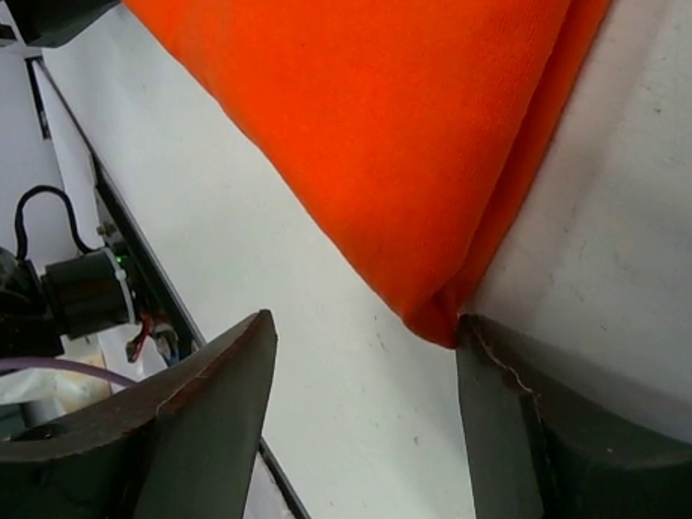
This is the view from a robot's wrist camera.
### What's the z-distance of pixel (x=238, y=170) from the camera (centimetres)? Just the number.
25.4

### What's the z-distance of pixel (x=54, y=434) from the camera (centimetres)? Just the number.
7.7

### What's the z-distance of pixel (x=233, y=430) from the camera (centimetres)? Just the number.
11.4

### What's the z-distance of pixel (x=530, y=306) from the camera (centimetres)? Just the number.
12.8

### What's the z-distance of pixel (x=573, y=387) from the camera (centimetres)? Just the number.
12.3

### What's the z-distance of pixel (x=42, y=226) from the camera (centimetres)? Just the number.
77.7

